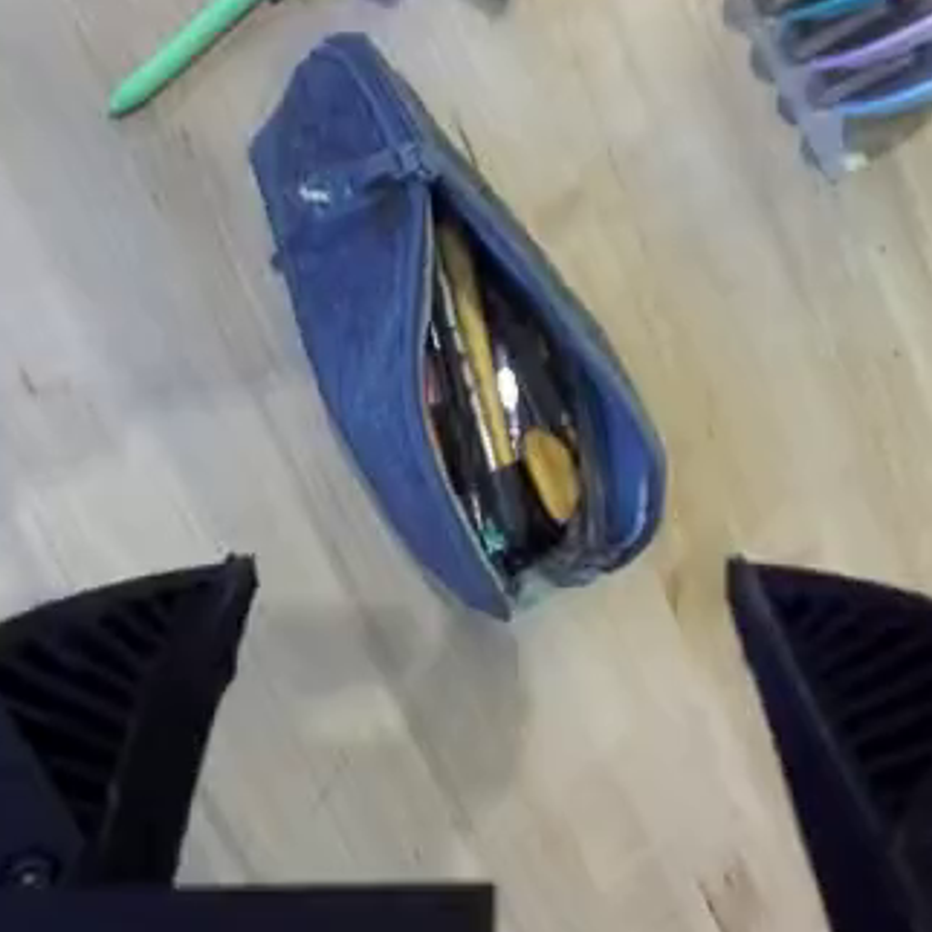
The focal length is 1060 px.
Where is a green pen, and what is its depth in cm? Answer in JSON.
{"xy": [169, 70], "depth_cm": 41.8}
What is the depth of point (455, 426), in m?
0.434
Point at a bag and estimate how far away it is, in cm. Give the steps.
Pixel: (479, 395)
Endpoints: (297, 70), (583, 584)
Size in pixels = √((583 - 297)² + (584 - 70)²) = 588 px
True size ≈ 23.4 cm
Depth = focal length × true size / size in pixels = 1060 × 23.4 / 588 = 42.2 cm
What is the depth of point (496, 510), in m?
0.438
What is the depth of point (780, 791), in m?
0.524
